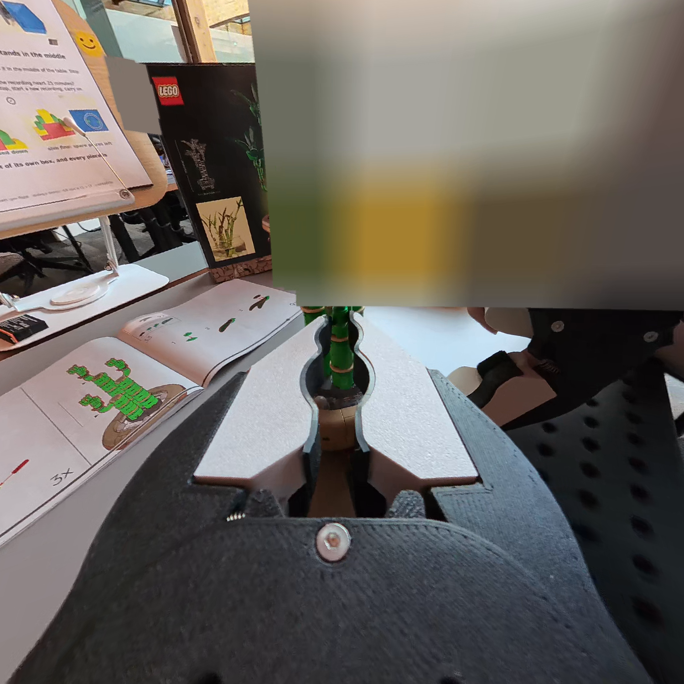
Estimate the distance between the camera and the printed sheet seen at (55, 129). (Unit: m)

I'd say 0.338 metres.

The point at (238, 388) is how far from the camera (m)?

Around 0.089 metres.

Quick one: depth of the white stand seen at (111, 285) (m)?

Roughly 0.478 metres.

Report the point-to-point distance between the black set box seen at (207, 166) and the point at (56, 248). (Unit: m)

That's roughly 2.921 metres.

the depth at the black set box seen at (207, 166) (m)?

0.387 metres, roughly.

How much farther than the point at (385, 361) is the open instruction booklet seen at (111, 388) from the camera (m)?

That's about 0.181 metres.

